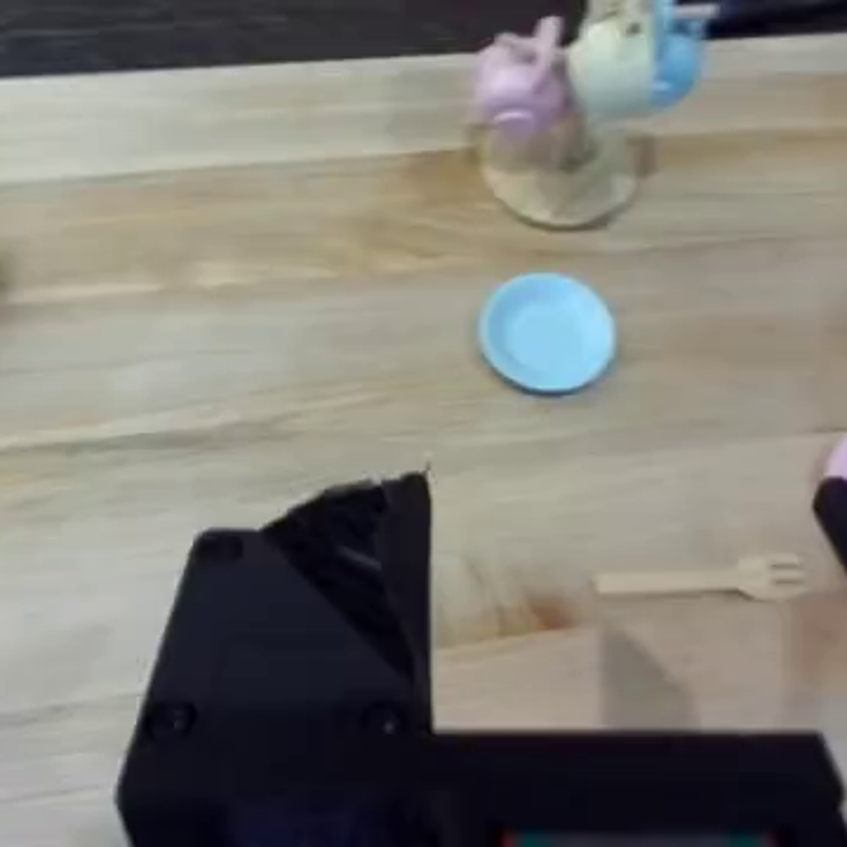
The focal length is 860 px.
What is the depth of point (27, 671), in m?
0.416
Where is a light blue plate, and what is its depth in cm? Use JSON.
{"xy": [544, 330], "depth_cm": 50.9}
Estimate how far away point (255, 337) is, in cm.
49.9
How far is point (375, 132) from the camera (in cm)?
57.0
